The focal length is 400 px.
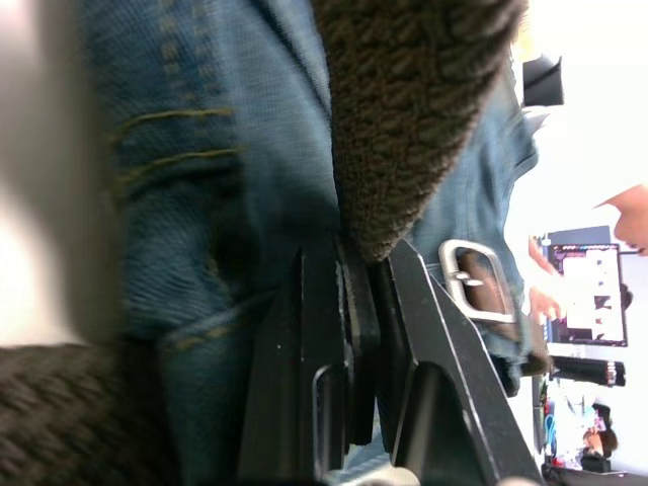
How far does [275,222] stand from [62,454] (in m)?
0.056

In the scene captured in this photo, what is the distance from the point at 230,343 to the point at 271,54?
0.235 ft

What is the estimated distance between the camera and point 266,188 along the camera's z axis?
0.090m

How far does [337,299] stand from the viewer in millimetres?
65

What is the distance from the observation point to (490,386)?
0.057 m

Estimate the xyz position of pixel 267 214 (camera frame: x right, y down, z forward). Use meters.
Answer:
(-0.012, -0.006, 0.090)

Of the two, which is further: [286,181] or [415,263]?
[286,181]

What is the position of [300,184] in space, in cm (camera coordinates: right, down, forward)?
(-0.5, -1.4, 9.8)

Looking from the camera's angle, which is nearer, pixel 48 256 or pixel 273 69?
pixel 48 256

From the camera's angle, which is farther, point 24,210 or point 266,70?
point 266,70

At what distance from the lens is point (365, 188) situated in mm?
62

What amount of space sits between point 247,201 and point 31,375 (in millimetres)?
48

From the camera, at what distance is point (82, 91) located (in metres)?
0.072

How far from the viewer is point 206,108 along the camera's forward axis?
0.081 metres

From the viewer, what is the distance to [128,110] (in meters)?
0.074

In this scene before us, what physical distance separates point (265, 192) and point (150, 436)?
0.173 ft

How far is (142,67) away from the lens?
7.5 cm

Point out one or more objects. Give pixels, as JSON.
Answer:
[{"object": "woven belt", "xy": [405, 110]}]
